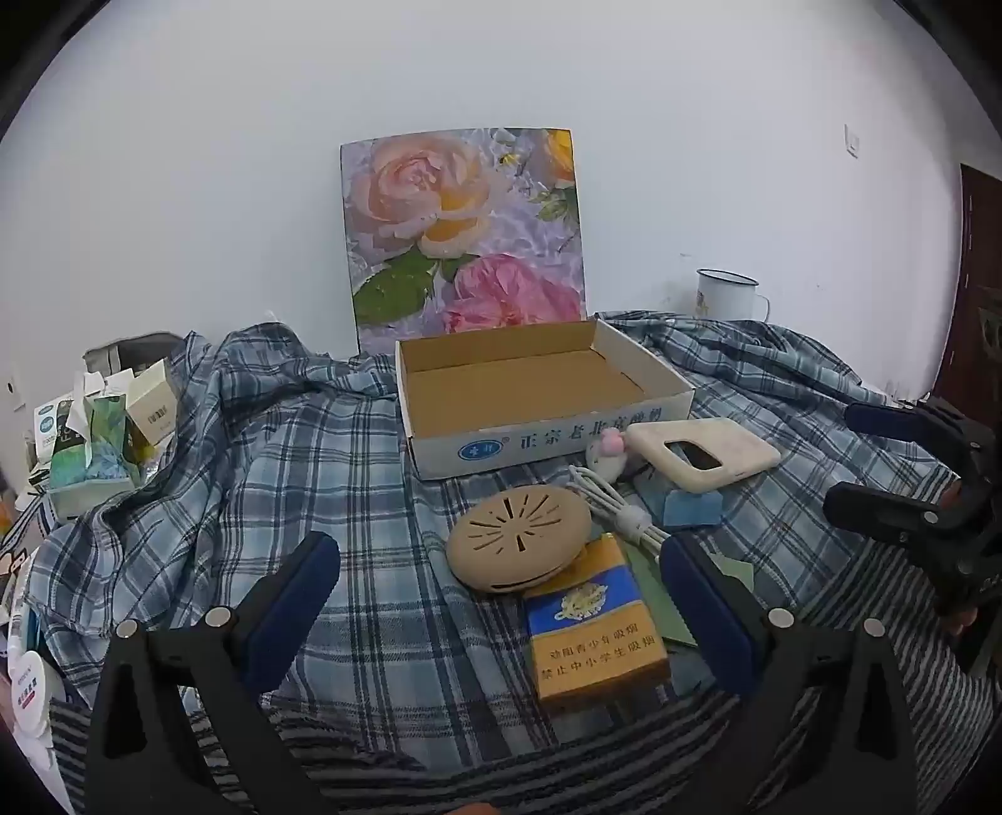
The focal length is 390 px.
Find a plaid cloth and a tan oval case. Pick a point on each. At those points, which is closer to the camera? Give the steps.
Plaid cloth: at (290, 439), depth ≈ 29.3 cm
Tan oval case: at (520, 536), depth ≈ 19.3 cm
Compare the depths: 19.3 < 29.3
Closer: tan oval case
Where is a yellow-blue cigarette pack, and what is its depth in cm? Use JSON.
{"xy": [593, 632], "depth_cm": 13.8}
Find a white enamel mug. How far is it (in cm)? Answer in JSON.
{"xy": [725, 295], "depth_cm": 48.3}
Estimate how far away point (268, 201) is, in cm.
36.4
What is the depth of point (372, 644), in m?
0.166
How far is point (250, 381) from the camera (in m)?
0.324
